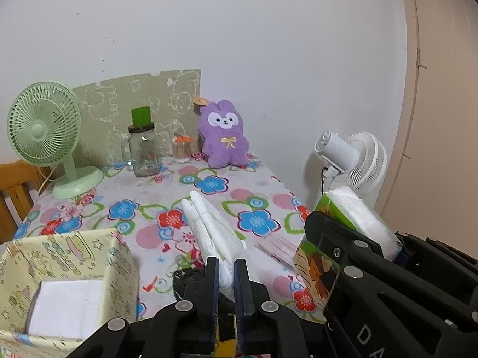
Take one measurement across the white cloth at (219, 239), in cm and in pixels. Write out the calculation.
Physical span ≈ 2.6 cm
Endpoints: (200, 251), (234, 231)
Span in the image = sqrt((234 - 200)^2 + (251 - 231)^2) = 39 px
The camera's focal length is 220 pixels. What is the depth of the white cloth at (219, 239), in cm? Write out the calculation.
Depth = focal length * physical span / span in the image = 220 * 2.6 / 39 = 14.7 cm
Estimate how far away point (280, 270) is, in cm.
31.9
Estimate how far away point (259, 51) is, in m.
0.580
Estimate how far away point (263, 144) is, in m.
0.783
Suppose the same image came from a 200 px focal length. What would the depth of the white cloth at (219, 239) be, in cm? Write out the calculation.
Depth = focal length * physical span / span in the image = 200 * 2.6 / 39 = 13.3 cm
